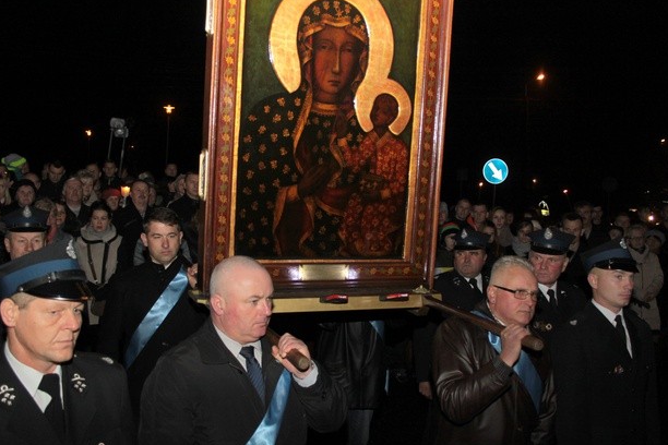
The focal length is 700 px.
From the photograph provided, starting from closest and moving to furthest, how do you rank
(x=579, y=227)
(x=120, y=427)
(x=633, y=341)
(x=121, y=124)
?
(x=120, y=427), (x=633, y=341), (x=579, y=227), (x=121, y=124)

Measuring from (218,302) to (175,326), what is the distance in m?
1.79

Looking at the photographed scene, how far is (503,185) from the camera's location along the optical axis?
113 feet

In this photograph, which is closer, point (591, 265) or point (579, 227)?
point (591, 265)

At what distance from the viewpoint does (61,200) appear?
9.27 m

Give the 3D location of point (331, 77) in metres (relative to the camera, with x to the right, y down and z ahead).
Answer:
(-0.02, -0.79, 3.84)

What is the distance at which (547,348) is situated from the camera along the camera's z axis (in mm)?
4240

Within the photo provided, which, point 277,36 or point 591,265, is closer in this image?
point 277,36

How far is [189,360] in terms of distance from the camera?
116 inches

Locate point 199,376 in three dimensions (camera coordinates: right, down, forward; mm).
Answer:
(-565, 648, 2923)

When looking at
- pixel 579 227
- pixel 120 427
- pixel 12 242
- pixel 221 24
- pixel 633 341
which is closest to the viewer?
pixel 120 427

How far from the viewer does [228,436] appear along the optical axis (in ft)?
9.58

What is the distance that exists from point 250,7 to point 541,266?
329cm

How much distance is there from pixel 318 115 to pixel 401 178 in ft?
2.09

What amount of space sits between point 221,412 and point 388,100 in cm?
199

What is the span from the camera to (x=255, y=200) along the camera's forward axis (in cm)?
373

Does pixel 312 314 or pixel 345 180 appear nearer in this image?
pixel 345 180

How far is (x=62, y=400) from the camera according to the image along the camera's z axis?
260 cm

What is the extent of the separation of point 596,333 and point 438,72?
73.9 inches

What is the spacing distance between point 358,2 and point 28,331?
94.7 inches

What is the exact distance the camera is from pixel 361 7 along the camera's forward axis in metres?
3.84

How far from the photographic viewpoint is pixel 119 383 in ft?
9.18

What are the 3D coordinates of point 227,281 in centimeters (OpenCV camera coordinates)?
(-46, 25, 299)
